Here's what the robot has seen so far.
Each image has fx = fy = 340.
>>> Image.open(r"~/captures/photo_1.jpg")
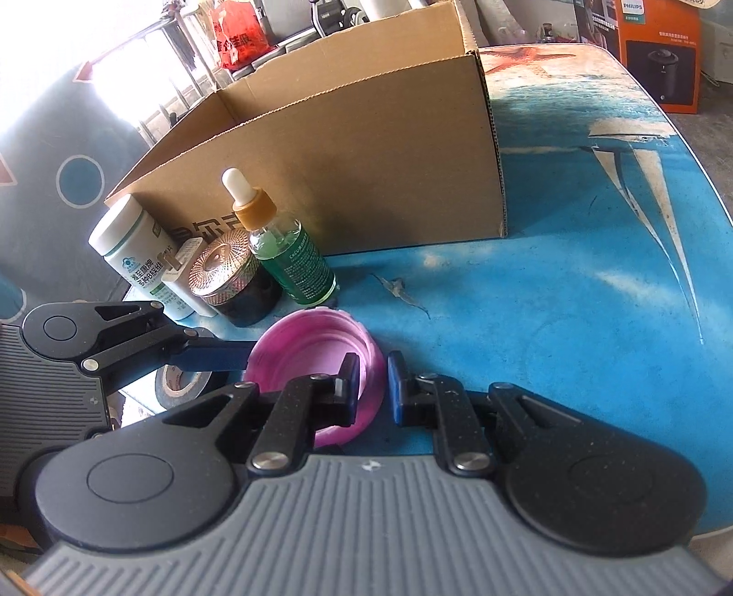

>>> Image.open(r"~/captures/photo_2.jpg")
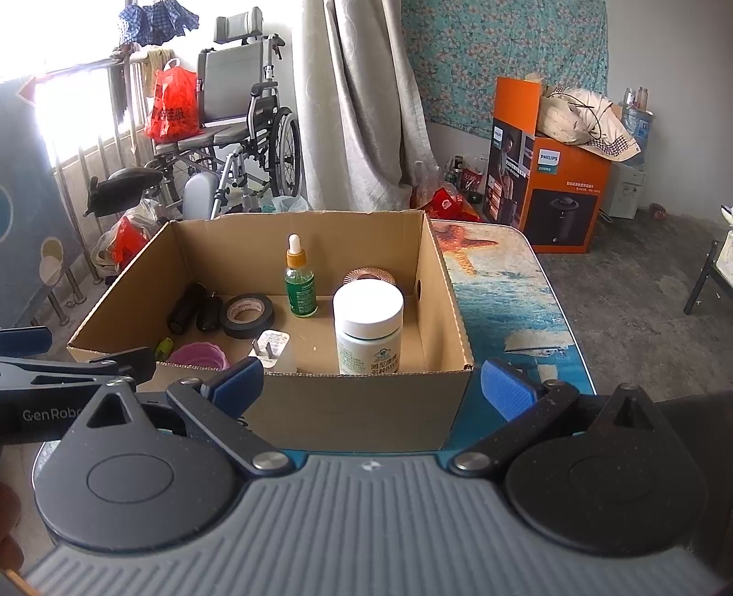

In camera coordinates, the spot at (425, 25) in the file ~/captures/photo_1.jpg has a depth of 0.265 m.
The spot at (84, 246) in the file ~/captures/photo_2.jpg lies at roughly 1.142 m from the camera.
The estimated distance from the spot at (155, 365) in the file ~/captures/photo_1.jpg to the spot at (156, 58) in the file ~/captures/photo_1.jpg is 1.879 m.
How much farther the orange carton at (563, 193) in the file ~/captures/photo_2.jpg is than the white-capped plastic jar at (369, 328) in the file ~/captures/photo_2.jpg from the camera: 1.013 m.
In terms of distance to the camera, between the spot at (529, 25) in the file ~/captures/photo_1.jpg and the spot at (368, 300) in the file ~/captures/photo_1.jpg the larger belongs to the spot at (529, 25) in the file ~/captures/photo_1.jpg.
